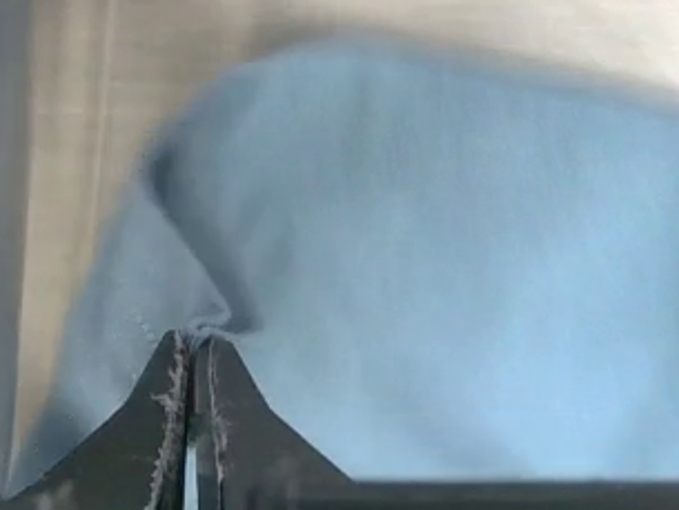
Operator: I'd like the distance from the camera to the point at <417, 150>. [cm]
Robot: 19.4
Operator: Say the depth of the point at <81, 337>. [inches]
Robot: 8.4
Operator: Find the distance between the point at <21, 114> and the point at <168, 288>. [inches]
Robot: 2.1
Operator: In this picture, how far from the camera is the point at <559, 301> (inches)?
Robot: 7.9
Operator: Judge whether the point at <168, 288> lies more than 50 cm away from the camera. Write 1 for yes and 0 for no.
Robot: 0
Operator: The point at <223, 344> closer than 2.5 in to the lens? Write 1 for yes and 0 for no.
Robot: 0
